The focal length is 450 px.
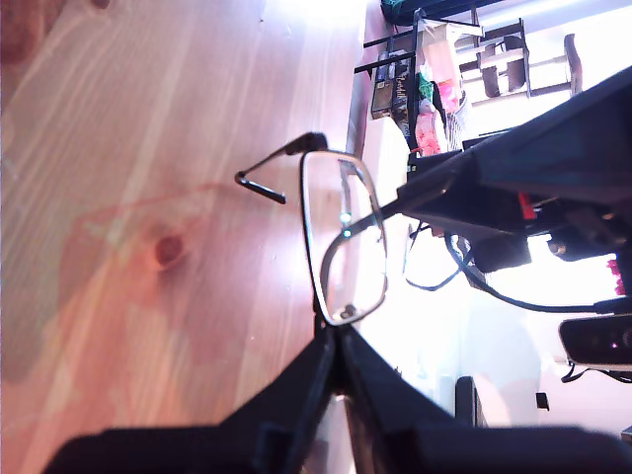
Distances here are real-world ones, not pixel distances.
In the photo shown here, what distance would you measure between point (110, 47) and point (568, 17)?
13.008ft

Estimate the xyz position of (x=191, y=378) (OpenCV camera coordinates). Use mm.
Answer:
(-57, 58, 193)

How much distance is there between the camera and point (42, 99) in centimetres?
14.6

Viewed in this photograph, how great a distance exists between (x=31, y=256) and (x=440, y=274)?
549mm

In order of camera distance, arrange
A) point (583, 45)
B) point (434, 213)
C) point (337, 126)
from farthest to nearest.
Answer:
point (583, 45)
point (337, 126)
point (434, 213)

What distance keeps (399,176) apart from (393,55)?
2.310m

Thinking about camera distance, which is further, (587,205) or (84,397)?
(587,205)

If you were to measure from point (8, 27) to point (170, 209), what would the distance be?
0.082 metres

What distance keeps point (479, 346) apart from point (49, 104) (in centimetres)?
80.0

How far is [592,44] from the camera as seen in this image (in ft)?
10.766

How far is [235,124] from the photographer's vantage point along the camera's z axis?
241mm

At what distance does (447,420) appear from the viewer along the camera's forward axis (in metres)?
0.080

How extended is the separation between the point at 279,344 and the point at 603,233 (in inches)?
6.71

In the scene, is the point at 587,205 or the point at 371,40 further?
the point at 371,40

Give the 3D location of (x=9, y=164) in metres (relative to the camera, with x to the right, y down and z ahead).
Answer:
(-0.094, -0.023, 0.134)

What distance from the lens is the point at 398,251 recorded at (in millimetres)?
449

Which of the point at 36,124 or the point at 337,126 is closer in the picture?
the point at 36,124

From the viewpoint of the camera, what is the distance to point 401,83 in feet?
7.367

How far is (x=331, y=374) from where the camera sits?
113 mm

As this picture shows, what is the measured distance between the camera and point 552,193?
13.8 cm

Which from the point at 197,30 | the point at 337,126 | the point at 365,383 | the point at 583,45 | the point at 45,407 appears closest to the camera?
the point at 365,383

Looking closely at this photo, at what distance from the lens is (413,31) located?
7.757 ft

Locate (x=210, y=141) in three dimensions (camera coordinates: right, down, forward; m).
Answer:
(-0.055, -0.050, 0.221)
